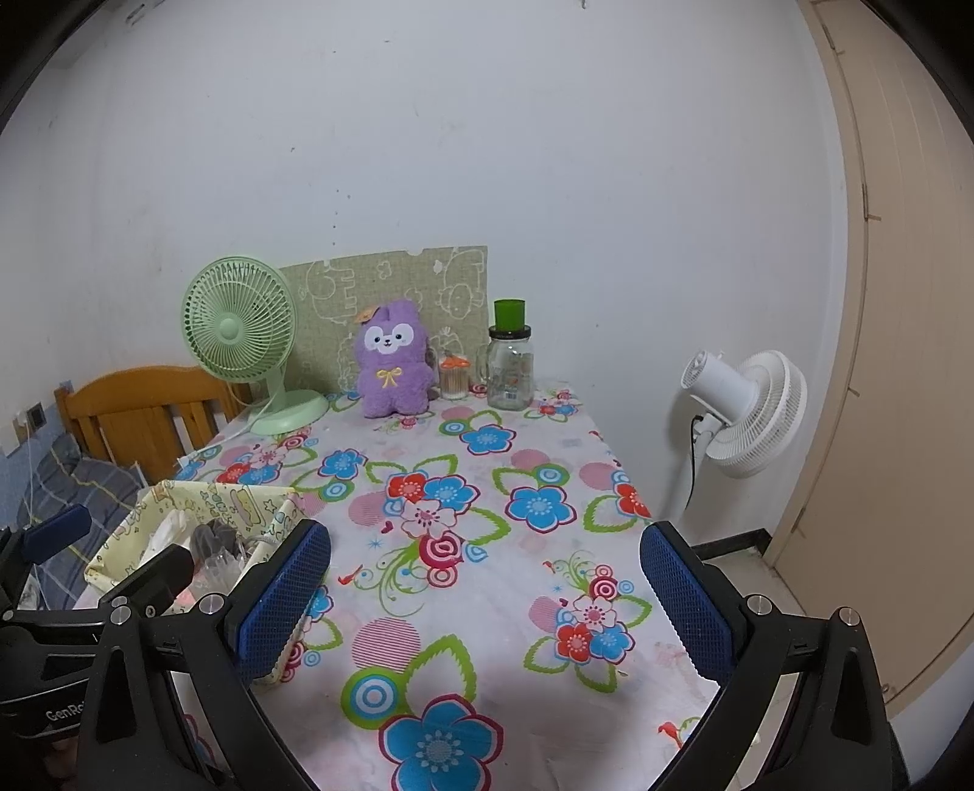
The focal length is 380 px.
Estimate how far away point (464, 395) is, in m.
0.715
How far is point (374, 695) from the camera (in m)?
0.215
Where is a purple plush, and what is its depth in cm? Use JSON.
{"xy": [390, 344], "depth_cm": 63.9}
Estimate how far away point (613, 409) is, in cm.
82.6
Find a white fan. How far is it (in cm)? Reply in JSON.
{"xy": [755, 402], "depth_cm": 60.4}
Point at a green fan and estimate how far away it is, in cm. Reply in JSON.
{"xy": [238, 306], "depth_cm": 46.8}
